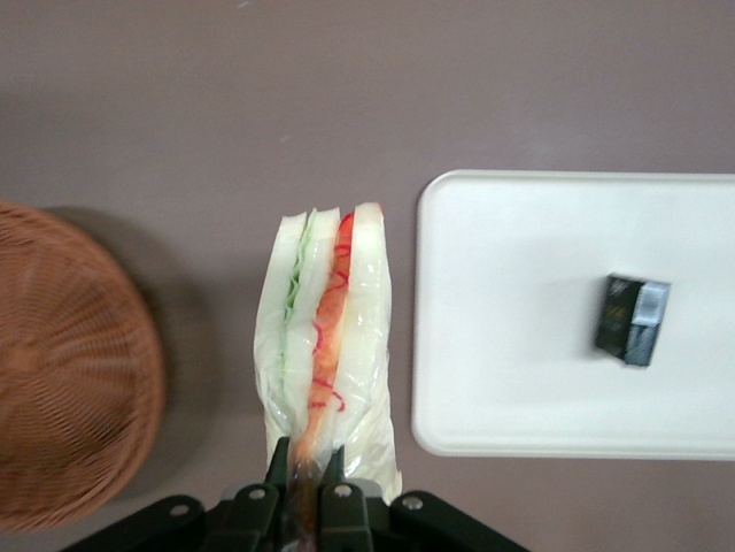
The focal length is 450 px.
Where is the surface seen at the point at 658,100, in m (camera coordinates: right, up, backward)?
(0.256, 0.161, -0.393)

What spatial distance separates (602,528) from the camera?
0.444 m

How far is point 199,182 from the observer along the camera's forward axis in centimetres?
40.8

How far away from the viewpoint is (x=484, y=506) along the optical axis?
0.443 m

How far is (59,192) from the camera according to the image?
41.0 centimetres

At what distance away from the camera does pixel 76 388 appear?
1.372 feet

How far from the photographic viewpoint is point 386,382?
161 mm

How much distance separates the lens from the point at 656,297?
1.179 ft

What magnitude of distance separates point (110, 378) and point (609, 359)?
0.472 meters

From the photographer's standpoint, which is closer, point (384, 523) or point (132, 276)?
point (384, 523)

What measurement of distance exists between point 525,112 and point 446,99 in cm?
7.2

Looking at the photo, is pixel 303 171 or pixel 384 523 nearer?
pixel 384 523

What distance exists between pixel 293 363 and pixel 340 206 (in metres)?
0.272

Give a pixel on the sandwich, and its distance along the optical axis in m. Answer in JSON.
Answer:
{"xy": [327, 345], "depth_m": 0.156}

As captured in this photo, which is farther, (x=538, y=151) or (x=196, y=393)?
(x=196, y=393)

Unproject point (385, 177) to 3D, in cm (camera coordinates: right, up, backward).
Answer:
(1.3, 9.5, -40.5)

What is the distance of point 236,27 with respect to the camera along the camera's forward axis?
391 mm

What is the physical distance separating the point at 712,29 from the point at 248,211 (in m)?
0.437
